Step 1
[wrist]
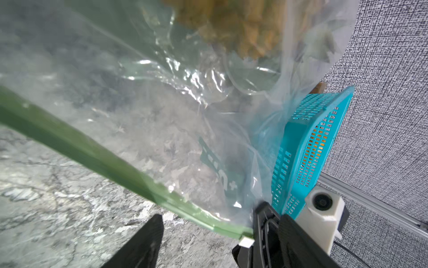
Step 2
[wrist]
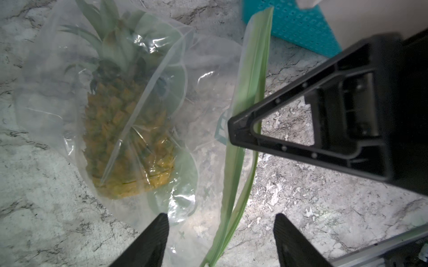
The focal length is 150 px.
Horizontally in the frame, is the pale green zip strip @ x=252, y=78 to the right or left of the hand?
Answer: right
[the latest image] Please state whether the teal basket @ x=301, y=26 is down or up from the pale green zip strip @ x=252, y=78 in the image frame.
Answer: up
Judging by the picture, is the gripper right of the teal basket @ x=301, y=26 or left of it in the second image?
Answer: left
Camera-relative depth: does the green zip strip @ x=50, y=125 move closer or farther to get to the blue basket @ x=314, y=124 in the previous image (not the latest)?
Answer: farther
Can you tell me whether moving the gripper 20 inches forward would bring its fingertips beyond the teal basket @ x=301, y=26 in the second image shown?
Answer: Yes
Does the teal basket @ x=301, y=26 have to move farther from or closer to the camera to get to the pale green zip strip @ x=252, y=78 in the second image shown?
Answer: closer
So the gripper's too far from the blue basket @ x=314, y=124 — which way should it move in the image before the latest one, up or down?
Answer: up
